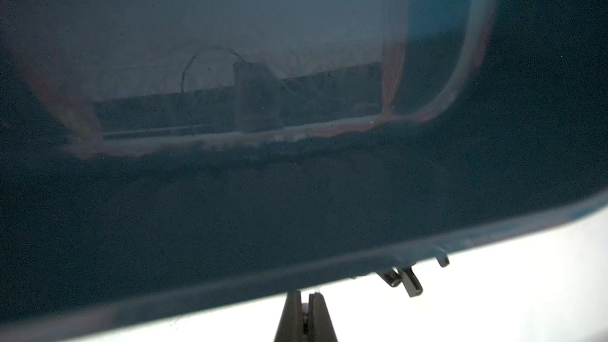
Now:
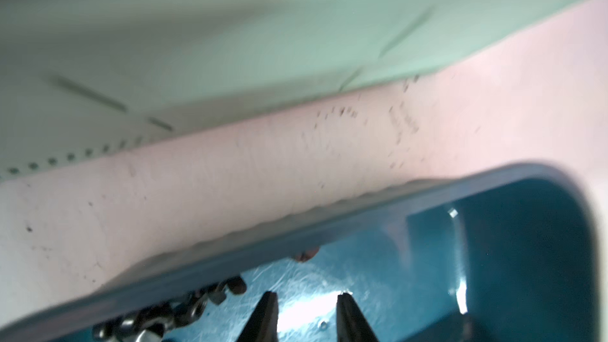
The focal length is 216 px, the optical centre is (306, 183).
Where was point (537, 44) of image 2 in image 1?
out of view
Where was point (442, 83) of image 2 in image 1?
out of view
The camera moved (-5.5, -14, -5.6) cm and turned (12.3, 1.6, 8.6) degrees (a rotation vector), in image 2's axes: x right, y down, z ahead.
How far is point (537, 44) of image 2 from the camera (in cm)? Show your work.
Same point in image 1: out of view, so can't triangulate
Depth ~ 16.5 cm
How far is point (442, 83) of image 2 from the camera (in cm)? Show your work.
Same point in image 1: out of view, so can't triangulate
Depth ~ 14.6 cm
